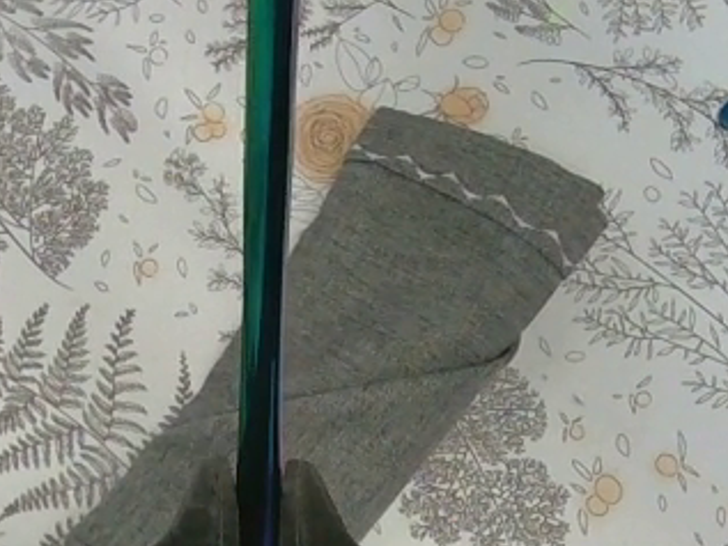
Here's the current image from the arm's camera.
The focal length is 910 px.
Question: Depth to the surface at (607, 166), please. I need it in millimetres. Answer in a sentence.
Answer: Seen from the camera, the surface at (607, 166) lies at a depth of 380 mm.

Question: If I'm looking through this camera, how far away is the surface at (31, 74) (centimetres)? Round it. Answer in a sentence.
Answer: From the viewpoint of this photo, the surface at (31, 74) is 39 cm away.

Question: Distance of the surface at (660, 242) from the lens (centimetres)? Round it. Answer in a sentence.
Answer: The depth of the surface at (660, 242) is 37 cm.

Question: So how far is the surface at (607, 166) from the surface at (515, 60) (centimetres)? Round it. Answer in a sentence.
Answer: Taking depth into account, the surface at (607, 166) and the surface at (515, 60) are 6 cm apart.

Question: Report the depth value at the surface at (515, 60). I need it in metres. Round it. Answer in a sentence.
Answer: The z-distance from the camera to the surface at (515, 60) is 0.39 m.

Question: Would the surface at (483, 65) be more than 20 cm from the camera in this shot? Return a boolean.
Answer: true

